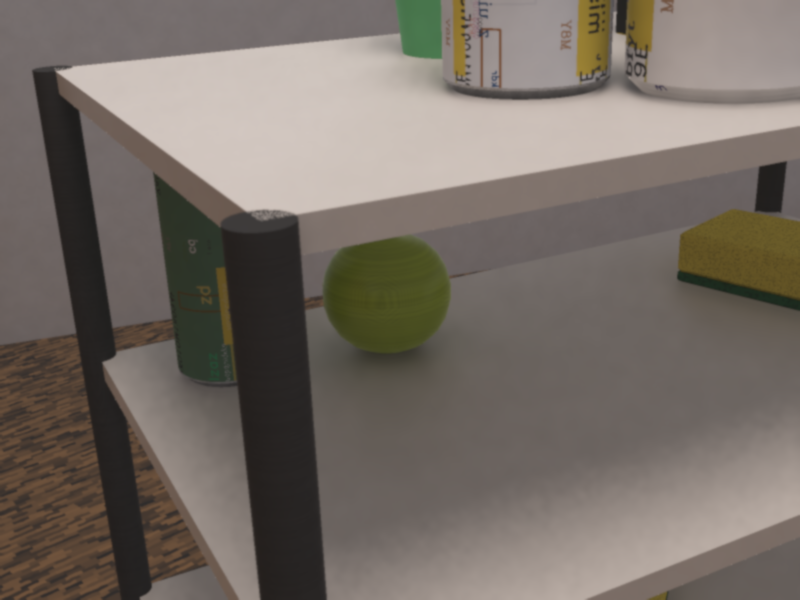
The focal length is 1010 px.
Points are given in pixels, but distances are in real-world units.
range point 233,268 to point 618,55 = 286 mm
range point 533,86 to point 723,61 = 67 mm
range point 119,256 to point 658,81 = 3835 mm
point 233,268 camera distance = 243 mm
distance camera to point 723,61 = 347 mm
